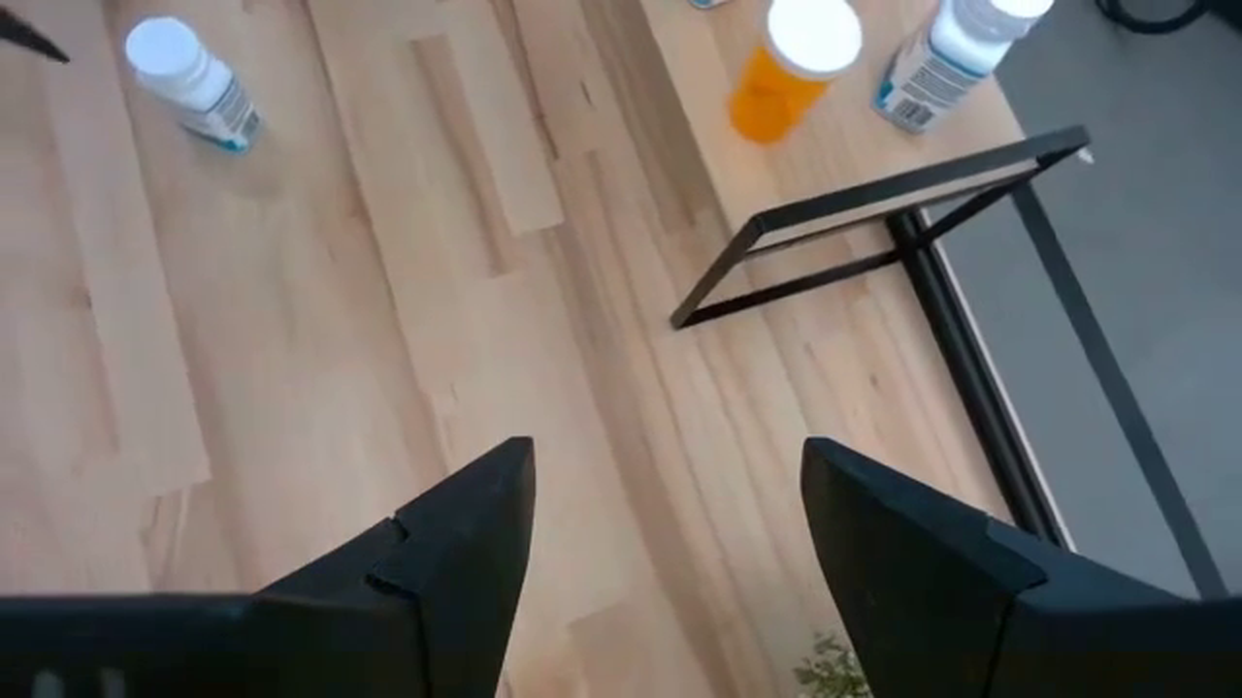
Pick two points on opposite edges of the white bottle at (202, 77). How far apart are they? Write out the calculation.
Actual size: about 3.9 cm
Edges: (173, 106), (219, 61)
Apparent size = sqrt((219 - 173)^2 + (106 - 61)^2) = 64 px
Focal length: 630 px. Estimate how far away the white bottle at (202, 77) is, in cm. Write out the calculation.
Depth = focal length * actual size / apparent size = 630 * 3.9 / 64 = 38.4 cm
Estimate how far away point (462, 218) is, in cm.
46.1
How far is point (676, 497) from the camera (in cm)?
44.3
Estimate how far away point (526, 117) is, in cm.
48.7
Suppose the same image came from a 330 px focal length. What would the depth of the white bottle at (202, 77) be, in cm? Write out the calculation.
Depth = focal length * actual size / apparent size = 330 * 3.9 / 64 = 20.1 cm
